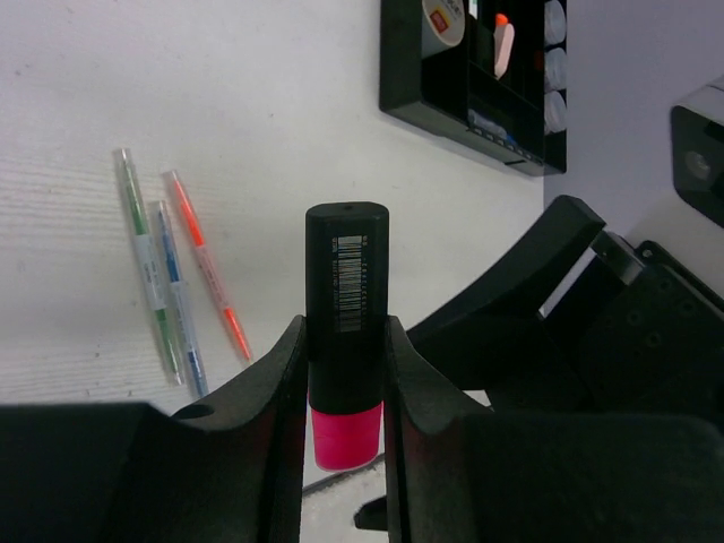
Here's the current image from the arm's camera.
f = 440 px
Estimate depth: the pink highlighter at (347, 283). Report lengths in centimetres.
12.9
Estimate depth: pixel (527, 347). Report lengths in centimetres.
18.9
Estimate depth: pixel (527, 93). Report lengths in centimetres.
63.5
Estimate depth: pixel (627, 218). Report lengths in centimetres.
68.9
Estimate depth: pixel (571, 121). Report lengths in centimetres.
74.2
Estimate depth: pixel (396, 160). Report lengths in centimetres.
45.8
